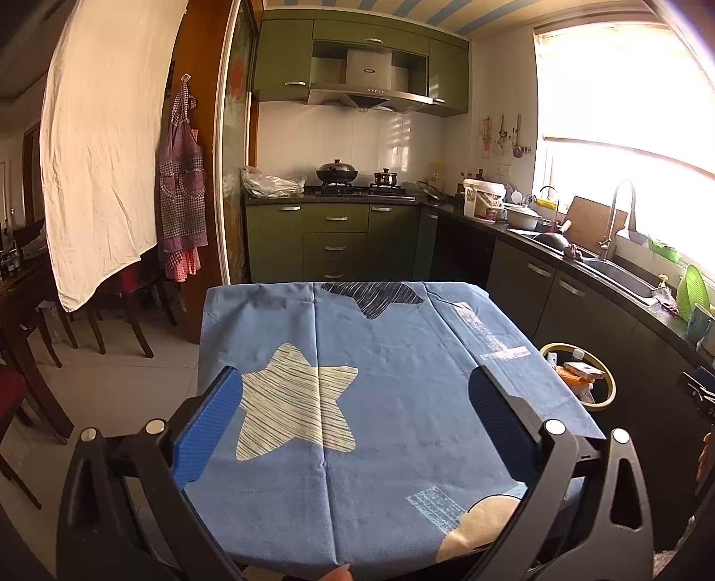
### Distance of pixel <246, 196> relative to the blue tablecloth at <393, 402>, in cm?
Approximately 178 cm.

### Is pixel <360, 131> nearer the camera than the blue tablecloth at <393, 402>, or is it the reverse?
The blue tablecloth at <393, 402>.

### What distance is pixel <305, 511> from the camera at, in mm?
Approximately 207 mm.

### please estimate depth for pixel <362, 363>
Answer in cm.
Approximately 43 cm.

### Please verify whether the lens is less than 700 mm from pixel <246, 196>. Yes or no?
No.

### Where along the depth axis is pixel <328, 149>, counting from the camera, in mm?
Approximately 2166 mm.

